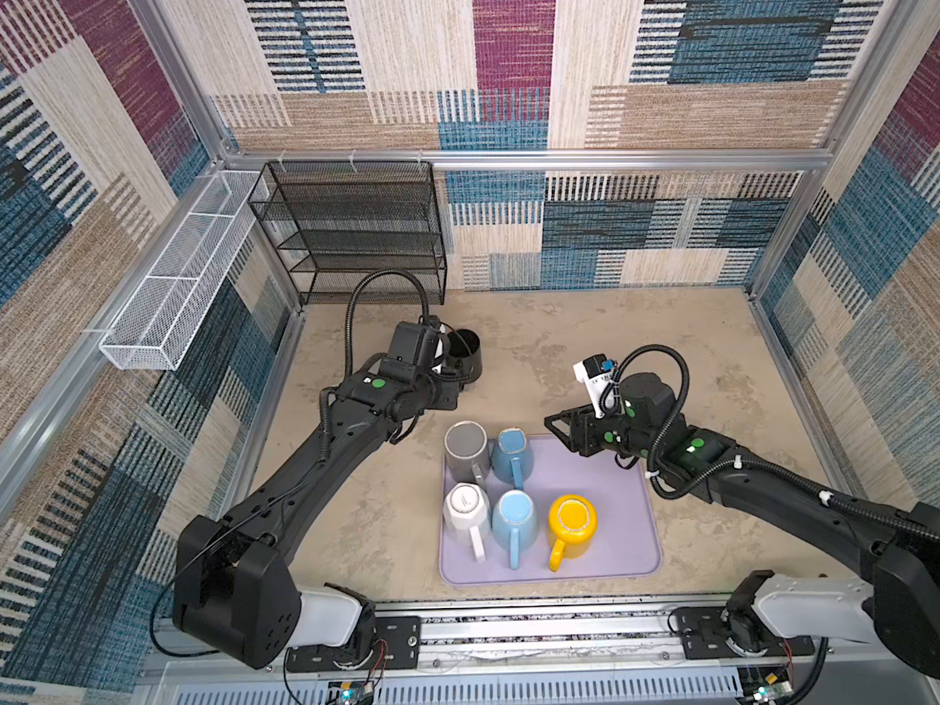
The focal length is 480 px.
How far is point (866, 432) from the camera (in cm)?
90.2
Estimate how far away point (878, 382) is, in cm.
86.8
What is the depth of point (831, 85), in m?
0.88
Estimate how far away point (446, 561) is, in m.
0.82
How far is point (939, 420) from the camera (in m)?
0.74
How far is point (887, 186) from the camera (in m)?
0.83
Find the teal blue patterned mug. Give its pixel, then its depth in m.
(512, 459), 0.848 m
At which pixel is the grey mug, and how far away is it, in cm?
(465, 444), 84.6 cm
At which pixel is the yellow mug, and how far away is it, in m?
(574, 519), 0.771 m
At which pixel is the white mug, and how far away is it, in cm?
(466, 513), 76.9 cm
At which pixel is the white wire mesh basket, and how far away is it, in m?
(171, 299), 0.958 m
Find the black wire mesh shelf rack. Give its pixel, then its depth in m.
(346, 232), 1.122 m
